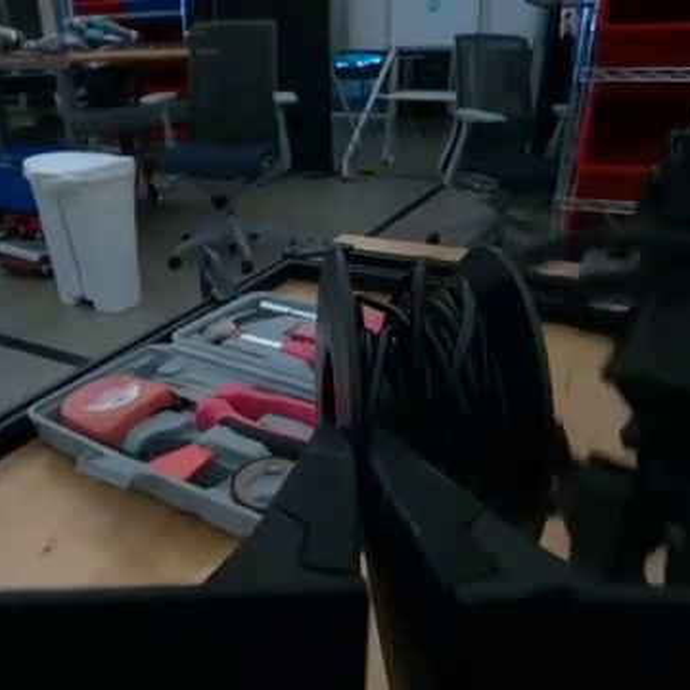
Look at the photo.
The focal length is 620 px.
[request] fingers to the tool case seen at [173, 365] how far
[1] 3 inches [2] 14 inches [3] 7 inches
[reply] [2]
